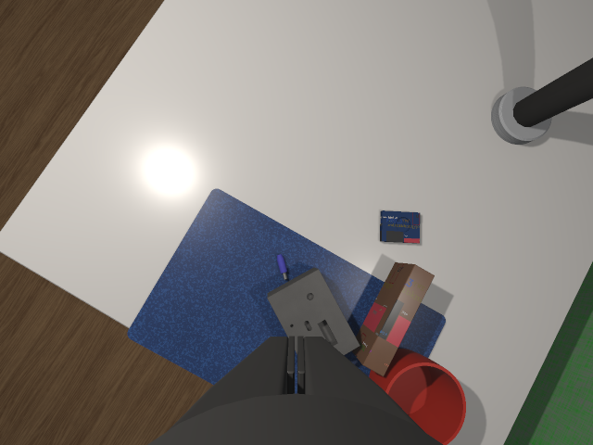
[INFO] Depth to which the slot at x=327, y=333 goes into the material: 1.4 cm
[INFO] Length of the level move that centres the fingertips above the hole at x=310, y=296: 5.1 cm
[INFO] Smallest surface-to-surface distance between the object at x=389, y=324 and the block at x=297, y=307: 0.7 cm
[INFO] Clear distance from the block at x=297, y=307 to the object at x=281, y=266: 0.4 cm
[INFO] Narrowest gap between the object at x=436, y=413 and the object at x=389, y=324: 0.8 cm
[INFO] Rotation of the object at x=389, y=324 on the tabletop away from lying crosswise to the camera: 61°
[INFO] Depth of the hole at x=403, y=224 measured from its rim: 0.3 cm
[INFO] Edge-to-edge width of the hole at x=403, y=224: 2.4 cm
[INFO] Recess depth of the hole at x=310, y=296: 0.6 cm
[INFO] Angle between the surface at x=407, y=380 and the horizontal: 0°
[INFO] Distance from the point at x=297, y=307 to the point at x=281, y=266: 7.2 cm
